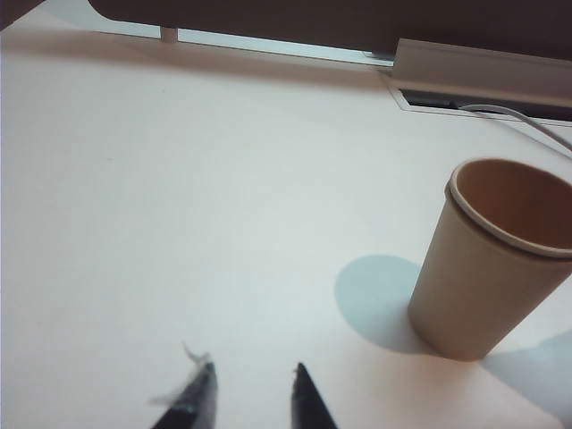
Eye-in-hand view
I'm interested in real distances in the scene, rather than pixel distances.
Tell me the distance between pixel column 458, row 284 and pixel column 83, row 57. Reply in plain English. The distance is about 49.7 cm.
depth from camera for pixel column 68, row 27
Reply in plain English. 56.8 cm.
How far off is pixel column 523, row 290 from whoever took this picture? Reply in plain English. The camera is 18.7 cm from pixel column 523, row 290.
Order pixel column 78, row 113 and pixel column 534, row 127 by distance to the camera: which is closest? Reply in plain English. Looks like pixel column 78, row 113.
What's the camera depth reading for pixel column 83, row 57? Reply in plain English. Depth: 49.3 cm.
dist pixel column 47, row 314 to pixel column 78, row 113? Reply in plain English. Approximately 23.6 cm.
